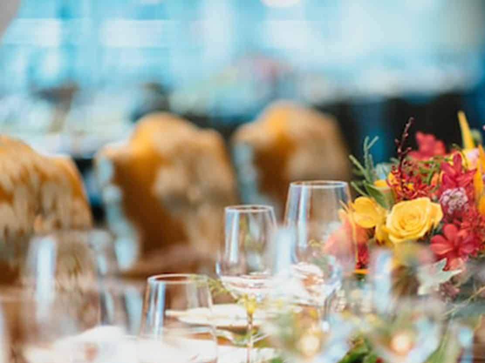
Question: quick check: the upholstered dining chair at pixel <167, 189> or the floral centerpiece closer to cam? Answer in a sentence.
Answer: That would be the floral centerpiece.

Question: Looking at this photo, what's the depth of the wine glass at pixel <403, 329>? (in m) Answer in a sentence.
Answer: The wine glass at pixel <403, 329> sits about 1.90 m away.

